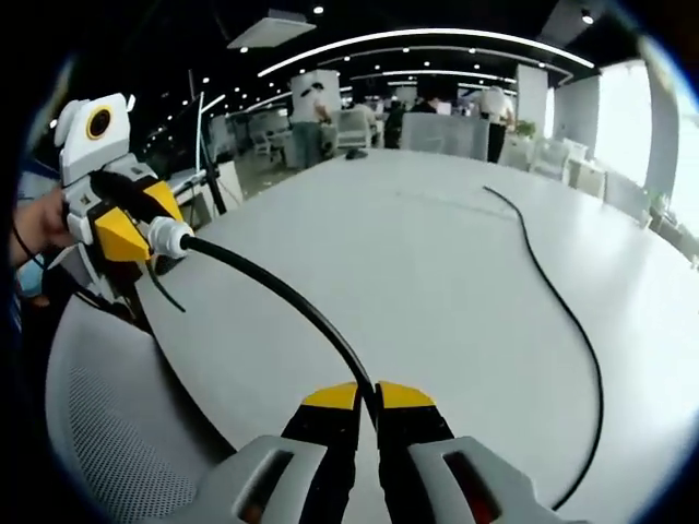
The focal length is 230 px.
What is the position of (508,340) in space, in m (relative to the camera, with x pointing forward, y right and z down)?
(0.215, 0.168, 0.077)

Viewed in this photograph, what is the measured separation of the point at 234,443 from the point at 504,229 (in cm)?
53.9

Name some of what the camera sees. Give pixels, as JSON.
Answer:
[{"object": "gland", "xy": [167, 239]}, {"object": "cable", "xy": [291, 295]}]

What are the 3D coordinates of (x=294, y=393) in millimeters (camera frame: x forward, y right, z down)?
(197, -64, 119)

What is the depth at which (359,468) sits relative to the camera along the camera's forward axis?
137 mm

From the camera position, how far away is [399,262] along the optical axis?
1.119 feet

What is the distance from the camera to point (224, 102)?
3484 mm

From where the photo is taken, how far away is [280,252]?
1.289 feet

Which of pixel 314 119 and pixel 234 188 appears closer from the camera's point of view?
pixel 234 188

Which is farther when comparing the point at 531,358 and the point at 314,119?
the point at 314,119

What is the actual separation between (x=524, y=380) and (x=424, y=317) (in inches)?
5.51

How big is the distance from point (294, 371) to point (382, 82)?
4371mm

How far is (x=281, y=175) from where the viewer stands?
12.154 feet

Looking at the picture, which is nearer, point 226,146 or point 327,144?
point 327,144

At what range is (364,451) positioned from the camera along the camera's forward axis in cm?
14.9

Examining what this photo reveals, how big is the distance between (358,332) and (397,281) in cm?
9.6

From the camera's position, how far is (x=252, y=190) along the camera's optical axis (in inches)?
128.34

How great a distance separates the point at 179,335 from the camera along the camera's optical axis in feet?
0.830
